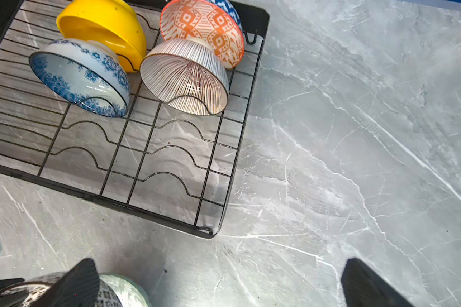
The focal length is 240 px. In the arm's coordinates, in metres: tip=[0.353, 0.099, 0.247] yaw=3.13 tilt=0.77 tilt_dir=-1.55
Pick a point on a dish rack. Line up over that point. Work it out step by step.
Dish rack: at (152, 163)
Going straight down, the gripper lands at: (227, 230)
Error right in the picture ≈ -0.107 m
Error up in the picture ≈ 0.085 m
Picture right, in the arm's axes = (cos(yaw), sin(yaw)) = (cos(3.13), sin(3.13)) = (-1.000, 0.012)
Picture up, in the arm's axes = (-sin(yaw), cos(yaw)) = (-0.012, -1.000)
Move = error right × picture right + error up × picture up = -0.107 × (-1.000, 0.012) + 0.085 × (-0.012, -1.000) = (0.106, -0.086) m
Goal = tip + move = (0.353, 0.099) + (0.106, -0.086) = (0.459, 0.013) m
Distance to move = √(0.106² + (-0.086)²) = 0.136 m
Already lined up (within 0.02 m)? 0.136 ≥ 0.02, so no
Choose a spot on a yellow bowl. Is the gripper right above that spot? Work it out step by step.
Yellow bowl: at (97, 18)
Going straight down, the gripper lands at: (227, 230)
Error right in the picture ≈ -0.147 m
Error up in the picture ≈ 0.219 m
Picture right, in the arm's axes = (cos(yaw), sin(yaw)) = (cos(3.13), sin(3.13)) = (-1.000, 0.012)
Picture up, in the arm's axes = (-sin(yaw), cos(yaw)) = (-0.012, -1.000)
Move = error right × picture right + error up × picture up = -0.147 × (-1.000, 0.012) + 0.219 × (-0.012, -1.000) = (0.144, -0.221) m
Goal = tip + move = (0.353, 0.099) + (0.144, -0.221) = (0.497, -0.122) m
Distance to move = √(0.144² + (-0.221)²) = 0.264 m
Lined up (within 0.02 m)? 0.264 ≥ 0.02, so no
